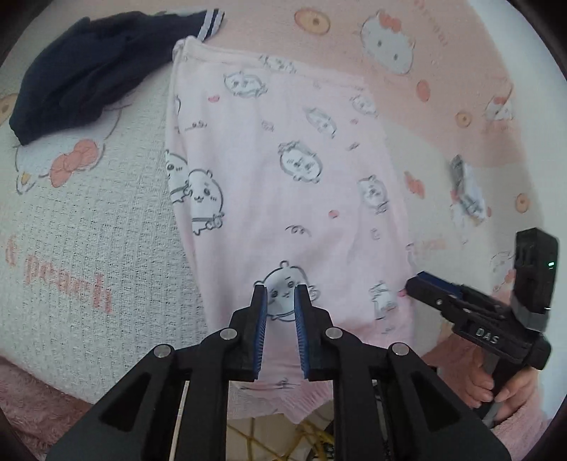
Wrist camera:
Guess how far the surface at x=400, y=91 is from the lens.
=> 336 mm
Length of the straight line joining the surface at x=400, y=91 and the surface at x=397, y=229?
=> 353 mm
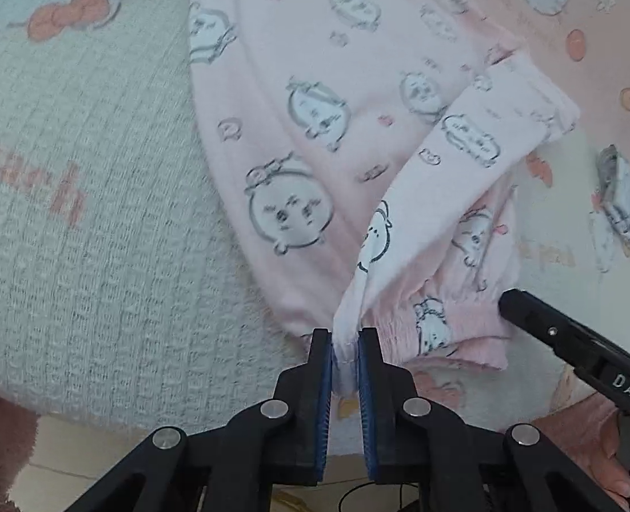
Guess how far the surface at x=569, y=94 is from the lens.
=> 376 mm
Length of the straight line joining the surface at x=314, y=401 and the surface at x=155, y=232?
=> 87 mm
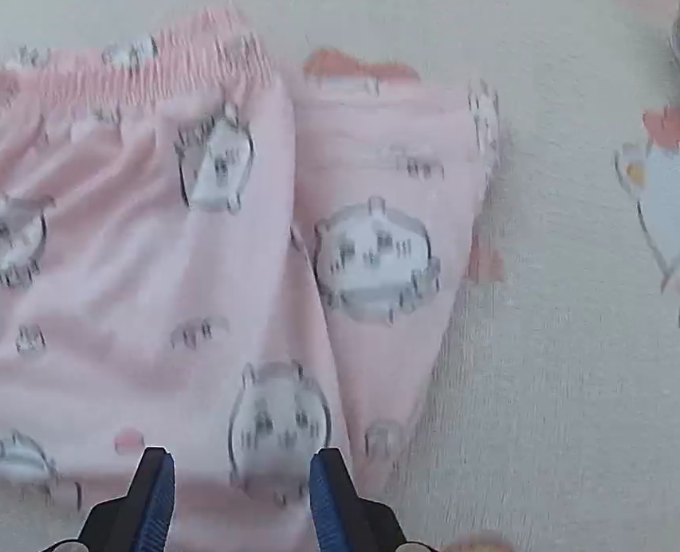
Guess how far the surface at x=157, y=366 is from the lens.
=> 152 mm
Length of the straight line joining the surface at x=407, y=57 and the surface at x=277, y=334?
=> 162 mm
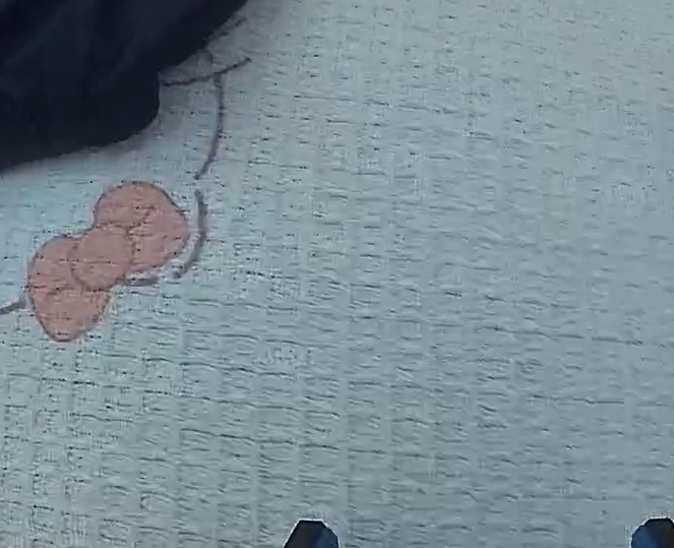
Guess how far the surface at x=271, y=1 is from the lens.
=> 188 mm
Length of the straight line joining the surface at x=602, y=54 and the surface at x=120, y=470?
=> 179 mm
